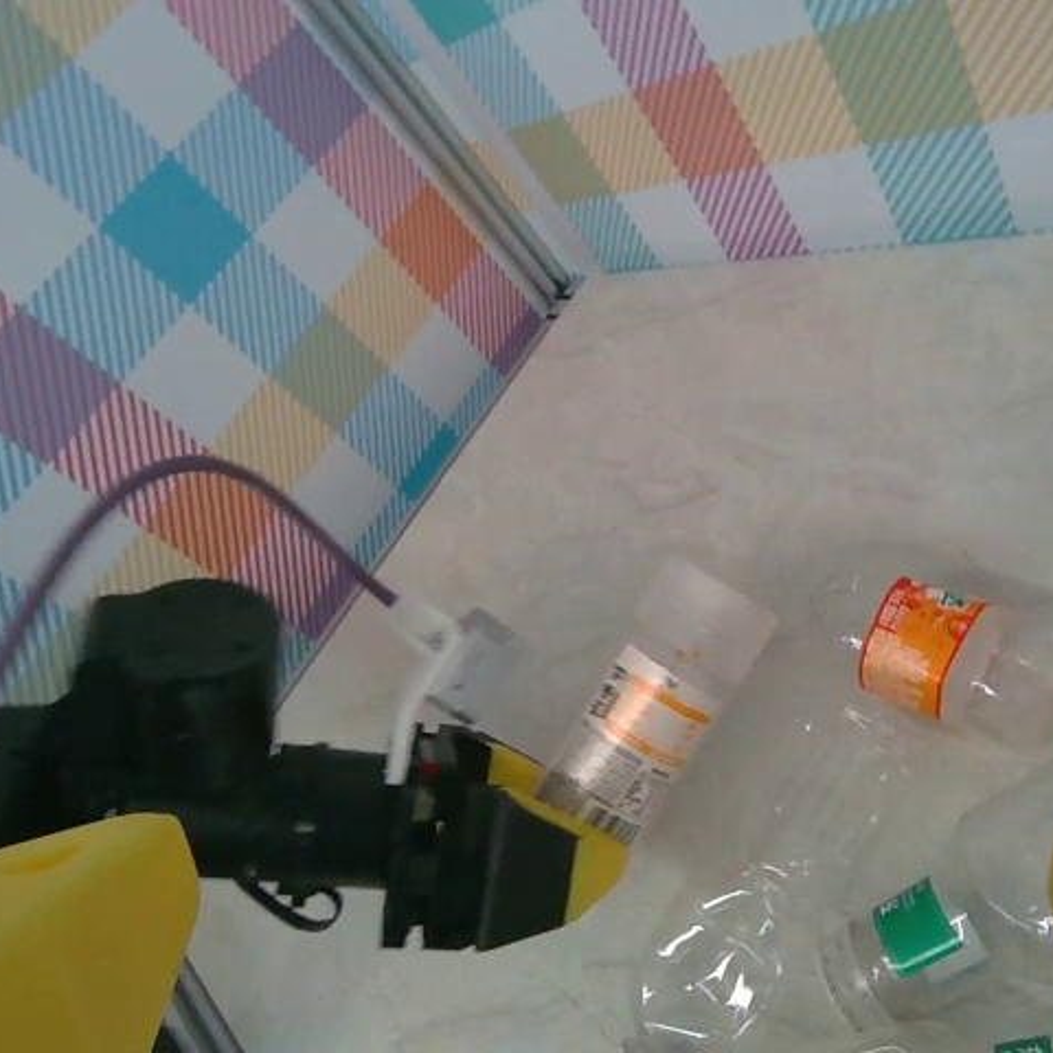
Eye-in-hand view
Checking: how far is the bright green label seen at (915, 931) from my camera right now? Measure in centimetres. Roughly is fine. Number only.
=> 32
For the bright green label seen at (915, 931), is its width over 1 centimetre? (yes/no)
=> yes
